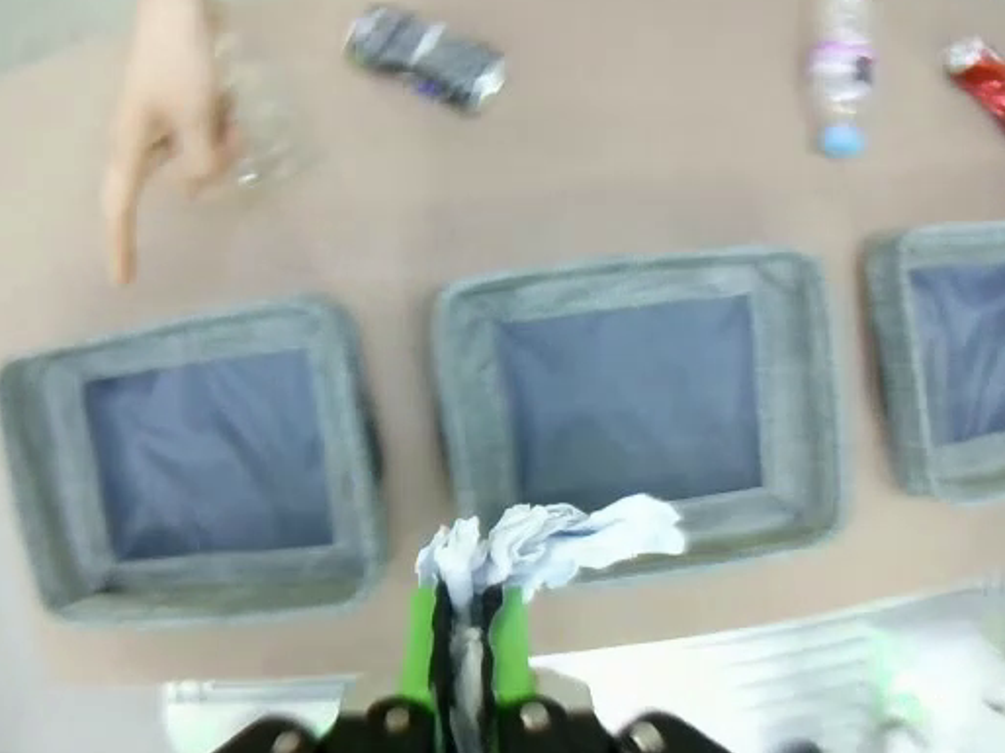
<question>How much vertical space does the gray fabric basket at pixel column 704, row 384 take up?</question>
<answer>approx. 7.1 cm</answer>
